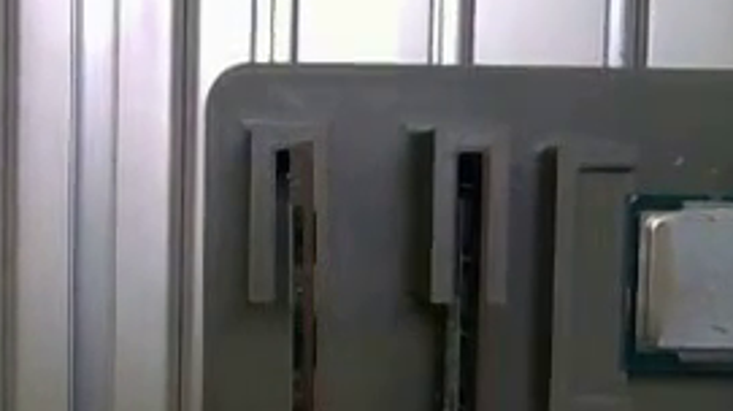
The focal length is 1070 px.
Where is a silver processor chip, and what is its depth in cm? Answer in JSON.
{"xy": [715, 260], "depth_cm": 22.1}
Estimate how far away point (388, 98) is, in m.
0.231
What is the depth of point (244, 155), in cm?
23.1
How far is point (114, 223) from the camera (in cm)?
23.8
